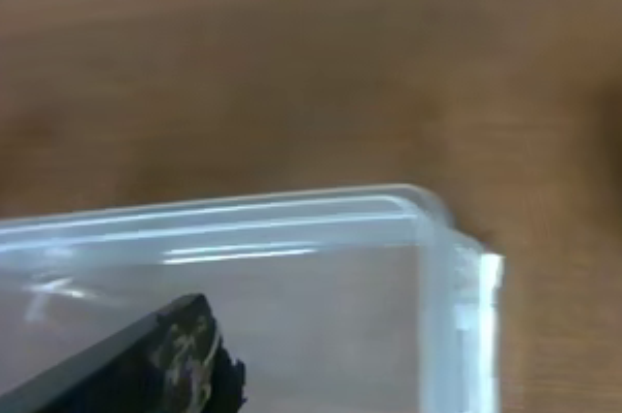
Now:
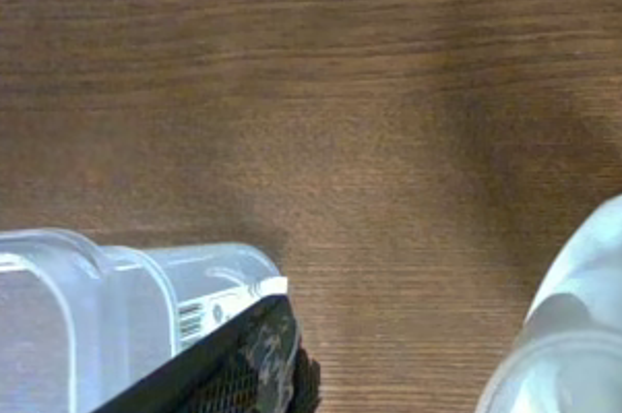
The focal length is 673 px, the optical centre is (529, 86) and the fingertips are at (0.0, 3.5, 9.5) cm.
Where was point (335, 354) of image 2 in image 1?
[527, 316]
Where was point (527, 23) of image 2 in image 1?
out of view
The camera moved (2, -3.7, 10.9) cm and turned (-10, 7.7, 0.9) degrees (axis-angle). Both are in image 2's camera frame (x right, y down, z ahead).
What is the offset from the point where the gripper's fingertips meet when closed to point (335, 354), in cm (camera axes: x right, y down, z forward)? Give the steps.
Match in image 1: (527, 316)
Lens distortion: small
With the camera's turn undone = (527, 316) rotated by (10, -7.7, -0.9) degrees = (440, 193)
Parallax in y = 193 − 354 = -161 px
Pixels from centre = 193 − 86 = 107 px
Depth = (focal length × move down − pixels from centre × move ahead) / parallax = (673 × (-3.7) − 107 × 10.9) / (-161) = (-2490.1 − 1166.3) / (-161) = -3656.4 / (-161) = 22.7 cm
Right of the camera = (x − centre x) × depth / focal length = (335 − 529) × 22.7 / 673 = -6.5 cm
Down from the camera = (y − centre y) × depth / focal length = (354 − 86) × 22.7 / 673 = 9.0 cm
From the fingertips = (right, down, depth) − fingertips = (-6.5, 9.0, 22.7) − (0.0, 3.5, 9.5) = (-6.5, 5.5, 13.2) cm
Between the fingers? no
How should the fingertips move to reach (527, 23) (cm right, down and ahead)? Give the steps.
Match in image 1: out of view, so can't triangulate
Depth ≈ 23.3 cm
Right of the camera = (x − centre x) × depth / focal length = (527 − 529) × 23.3 / 673 = -0.1 cm
Down from the camera = (y − centre y) × depth / focal length = (23 − 86) × 23.3 / 673 = -2.2 cm
From the fingertips = (right, down, depth) − fingertips = (-0.1, -2.2, 23.3) − (0.0, 3.5, 9.5) = (-0.1, -5.7, 13.8) cm
Between the fingers? no
